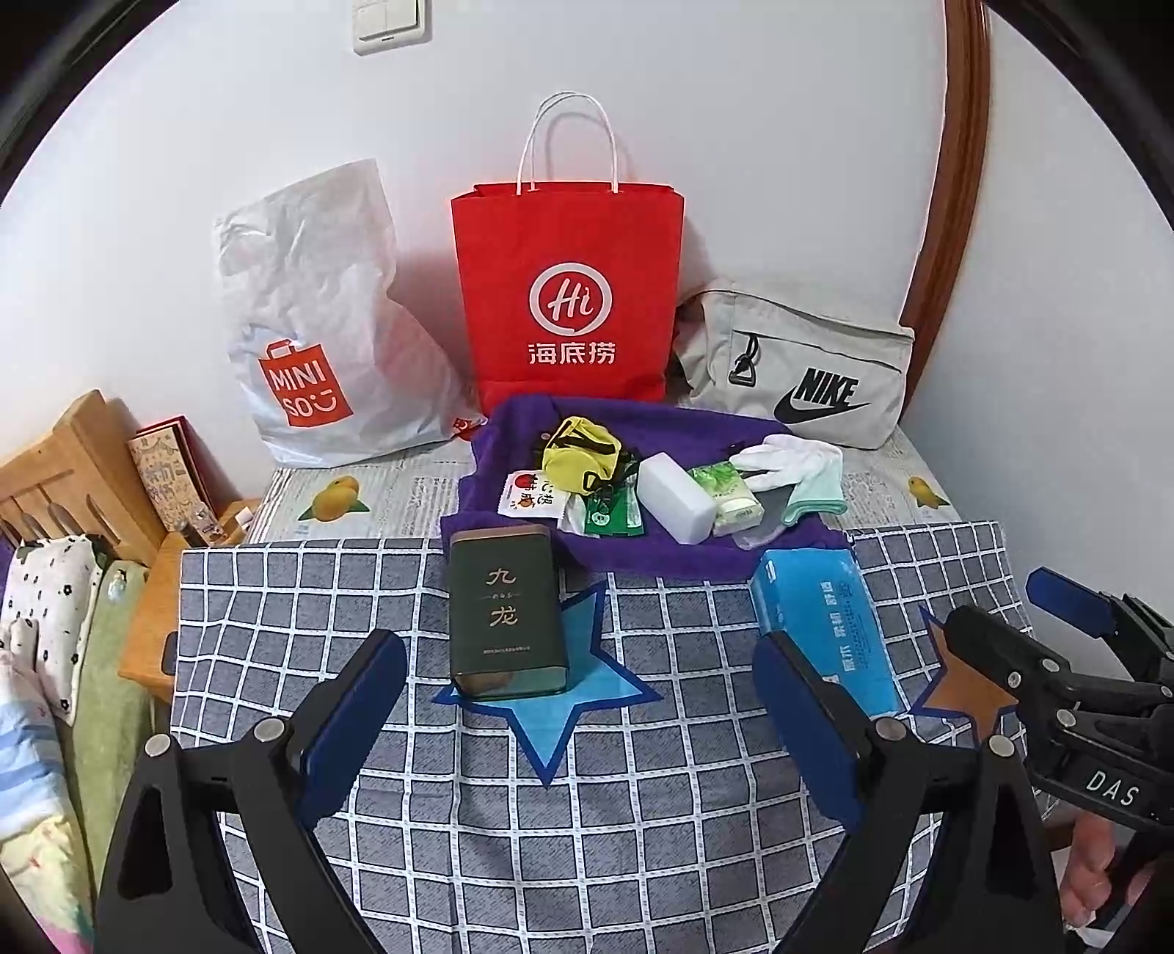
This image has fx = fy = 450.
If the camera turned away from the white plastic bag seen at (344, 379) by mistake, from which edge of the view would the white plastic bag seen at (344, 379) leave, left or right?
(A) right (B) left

(B)

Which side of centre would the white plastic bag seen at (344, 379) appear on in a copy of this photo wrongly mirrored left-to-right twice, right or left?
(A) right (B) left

(B)

